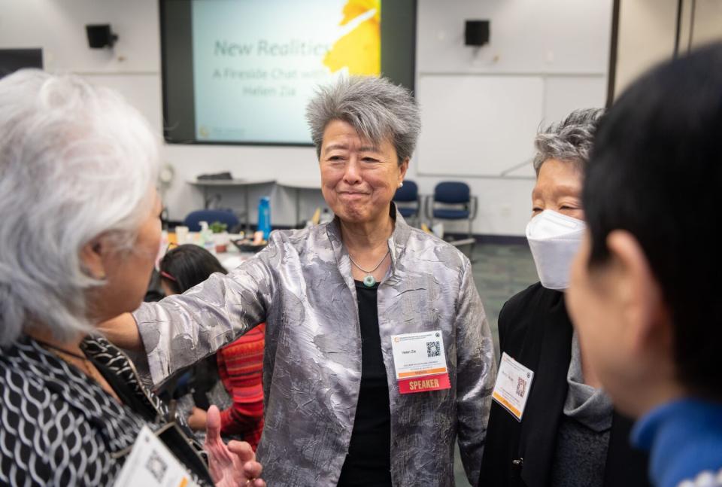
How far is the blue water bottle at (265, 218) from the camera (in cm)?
500.8
